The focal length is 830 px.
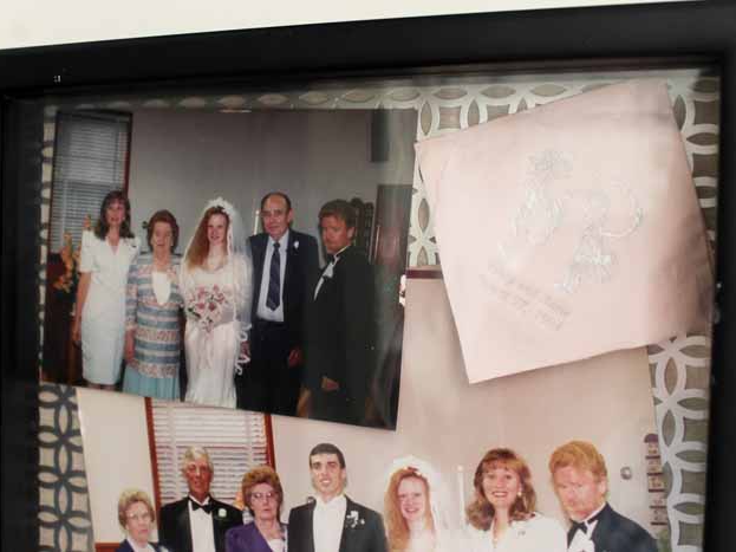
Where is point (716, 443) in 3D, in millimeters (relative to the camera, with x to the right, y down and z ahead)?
(151, 73, 362)

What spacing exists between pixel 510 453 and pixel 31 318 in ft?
0.95

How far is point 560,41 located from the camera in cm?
37

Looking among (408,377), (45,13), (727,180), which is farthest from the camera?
(45,13)

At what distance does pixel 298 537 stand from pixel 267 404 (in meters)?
0.07

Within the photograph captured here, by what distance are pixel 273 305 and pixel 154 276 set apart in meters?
0.07

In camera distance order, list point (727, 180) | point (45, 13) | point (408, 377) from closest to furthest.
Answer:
point (727, 180), point (408, 377), point (45, 13)

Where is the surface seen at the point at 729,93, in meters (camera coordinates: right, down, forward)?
(0.15, -0.08, 0.35)

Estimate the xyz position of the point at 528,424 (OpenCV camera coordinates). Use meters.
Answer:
(0.08, 0.07, 0.40)

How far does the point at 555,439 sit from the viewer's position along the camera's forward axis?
396 millimetres

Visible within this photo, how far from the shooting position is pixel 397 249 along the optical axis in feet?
1.36

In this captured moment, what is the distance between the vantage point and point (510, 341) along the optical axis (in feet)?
1.30

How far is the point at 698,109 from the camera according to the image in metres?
0.37

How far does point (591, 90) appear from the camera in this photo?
38 centimetres

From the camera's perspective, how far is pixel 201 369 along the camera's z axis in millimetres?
451

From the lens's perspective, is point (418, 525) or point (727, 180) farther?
point (418, 525)

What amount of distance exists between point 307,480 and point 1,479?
19cm

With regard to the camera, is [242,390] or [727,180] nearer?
[727,180]

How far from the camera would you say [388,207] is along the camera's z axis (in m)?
0.42

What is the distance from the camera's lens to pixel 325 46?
410mm

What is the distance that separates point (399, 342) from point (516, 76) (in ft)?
0.46

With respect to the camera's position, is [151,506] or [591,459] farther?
[151,506]

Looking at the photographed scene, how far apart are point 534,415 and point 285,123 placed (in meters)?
0.19
